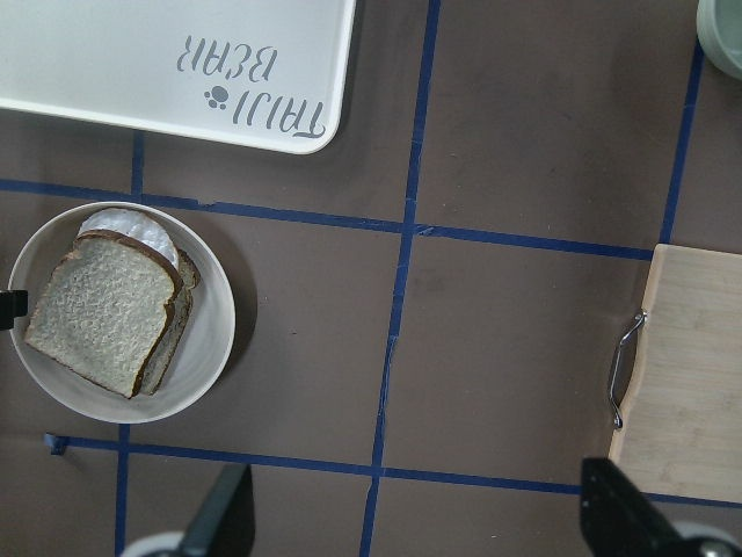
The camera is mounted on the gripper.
The physical width of the bread @ (101, 318) comes out to 0.10 m.
distance from the plate @ (204, 347) to the bread @ (101, 318) is roughly 0.09 m
